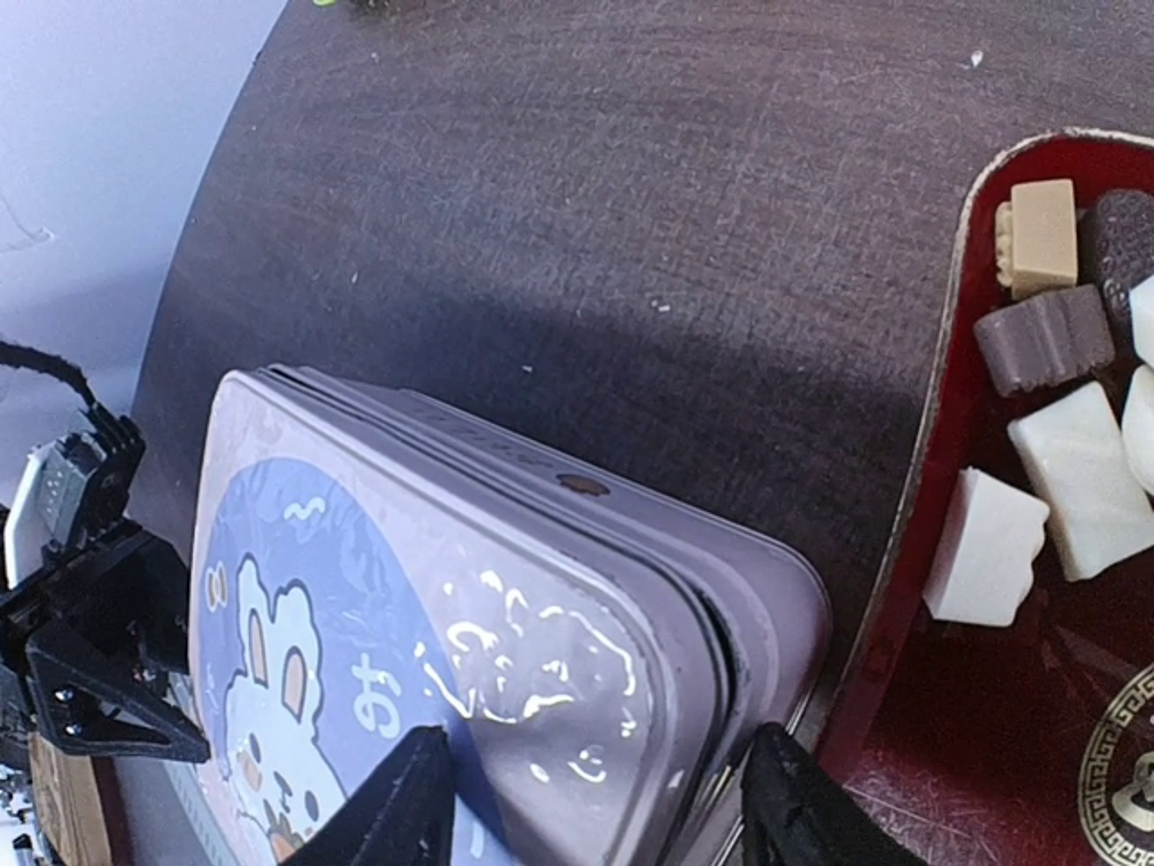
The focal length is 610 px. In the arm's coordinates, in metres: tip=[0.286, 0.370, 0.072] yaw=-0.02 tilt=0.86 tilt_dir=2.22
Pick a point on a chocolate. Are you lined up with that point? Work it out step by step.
Chocolate: pixel (1043, 341)
Spot straight below the gripper: (595, 757)
Gap right in the picture ≈ 0.078 m
Gap up in the picture ≈ 0.067 m
Picture right, in the arm's axes = (cos(yaw), sin(yaw)) = (cos(-0.02), sin(-0.02)) = (1.000, -0.020)
Picture up, in the arm's axes = (-sin(yaw), cos(yaw)) = (0.020, 1.000)
Move = gap right × picture right + gap up × picture up = 0.078 × (1.000, -0.020) + 0.067 × (0.020, 1.000) = (0.079, 0.065) m
Goal = tip + move = (0.286, 0.370) + (0.079, 0.065) = (0.365, 0.435) m
Distance to move = √(0.079² + 0.065²) = 0.102 m
Lined up (within 0.02 m)? 0.102 ≥ 0.02, so no
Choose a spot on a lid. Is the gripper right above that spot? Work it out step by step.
Lid: pixel (379, 596)
Spot straight below the gripper: (595, 757)
Gap right in the picture ≈ -0.036 m
Gap up in the picture ≈ 0.027 m
Picture right, in the arm's axes = (cos(yaw), sin(yaw)) = (cos(-0.02), sin(-0.02)) = (1.000, -0.020)
Picture up, in the arm's axes = (-sin(yaw), cos(yaw)) = (0.020, 1.000)
Move = gap right × picture right + gap up × picture up = -0.036 × (1.000, -0.020) + 0.027 × (0.020, 1.000) = (-0.035, 0.028) m
Goal = tip + move = (0.286, 0.370) + (-0.035, 0.028) = (0.251, 0.398) m
Distance to move = √((-0.035)² + 0.028²) = 0.045 m
Lined up (within 0.02 m)? 0.045 ≥ 0.02, so no
